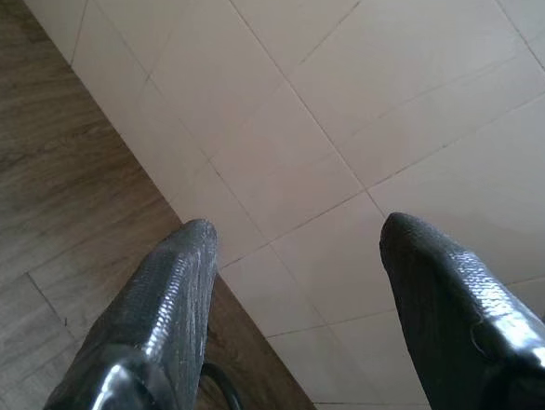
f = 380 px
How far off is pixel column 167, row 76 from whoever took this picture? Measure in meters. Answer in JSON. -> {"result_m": 0.735}
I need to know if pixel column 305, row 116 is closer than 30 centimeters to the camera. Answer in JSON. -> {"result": false}
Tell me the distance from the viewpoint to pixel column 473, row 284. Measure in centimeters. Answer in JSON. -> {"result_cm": 6.5}
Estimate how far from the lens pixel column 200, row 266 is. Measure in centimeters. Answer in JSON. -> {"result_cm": 8.0}
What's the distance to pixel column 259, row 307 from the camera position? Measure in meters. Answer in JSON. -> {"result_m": 0.901}
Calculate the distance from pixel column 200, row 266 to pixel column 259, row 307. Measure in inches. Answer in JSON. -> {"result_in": 33.6}
